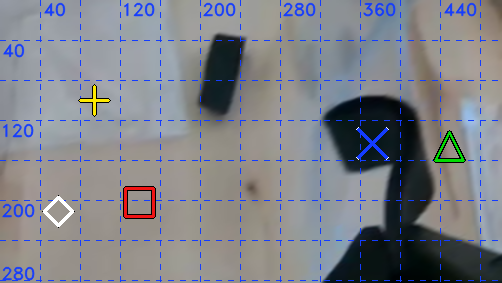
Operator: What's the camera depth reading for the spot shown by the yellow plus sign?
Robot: Approx. 33.5 centimeters.
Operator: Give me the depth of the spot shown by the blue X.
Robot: Approx. 12.2 centimeters.
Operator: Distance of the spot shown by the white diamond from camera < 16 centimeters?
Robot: No.
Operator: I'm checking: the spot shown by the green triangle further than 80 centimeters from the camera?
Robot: No.
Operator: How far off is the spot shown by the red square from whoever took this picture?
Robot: Approx. 31.3 centimeters.
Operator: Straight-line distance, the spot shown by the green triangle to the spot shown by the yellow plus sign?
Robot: Approx. 24.2 centimeters.
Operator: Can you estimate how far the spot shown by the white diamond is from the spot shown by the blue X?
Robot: Approx. 23.3 centimeters.
